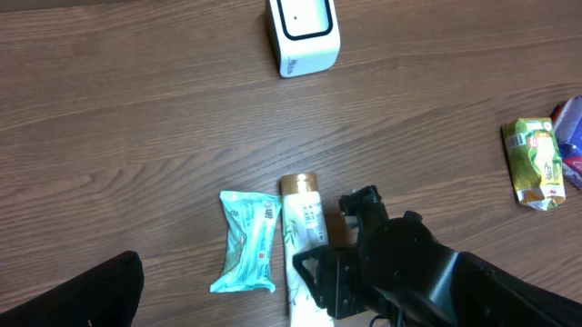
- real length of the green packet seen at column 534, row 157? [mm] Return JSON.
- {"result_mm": 143}
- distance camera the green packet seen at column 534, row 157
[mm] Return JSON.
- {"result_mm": 447}
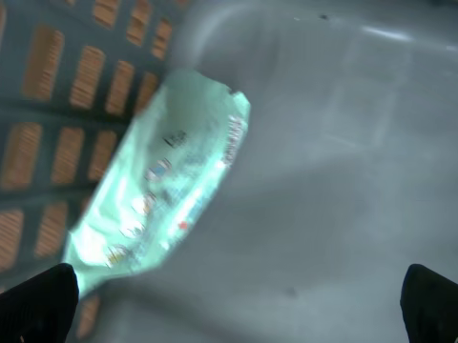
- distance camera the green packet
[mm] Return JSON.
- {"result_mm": 165}
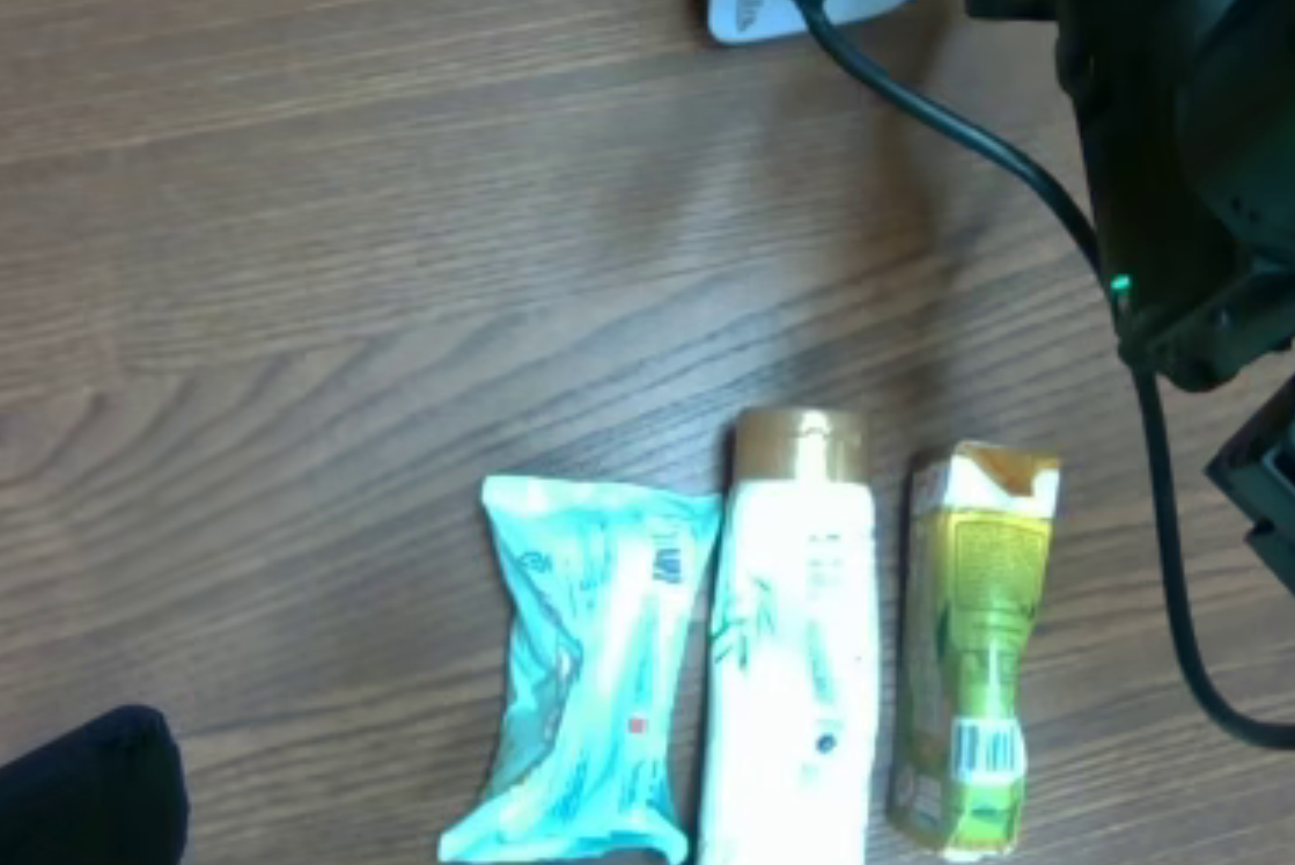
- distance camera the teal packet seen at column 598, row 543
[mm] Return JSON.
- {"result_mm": 384}
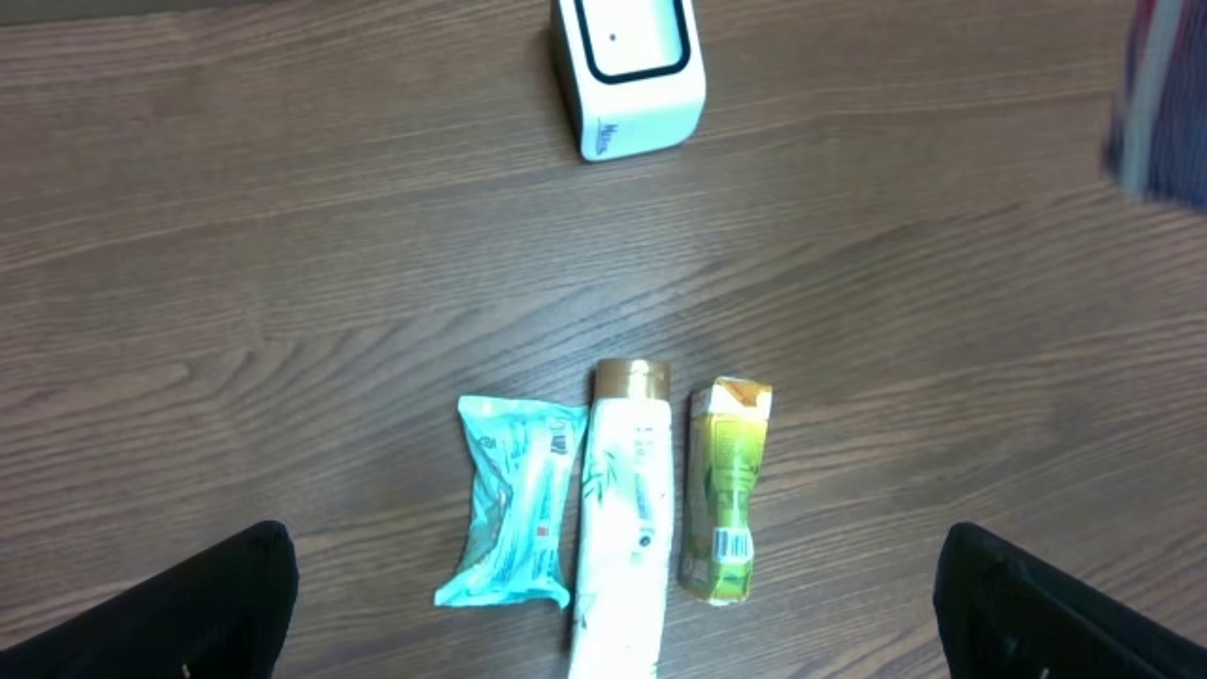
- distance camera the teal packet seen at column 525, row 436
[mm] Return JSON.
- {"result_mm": 383}
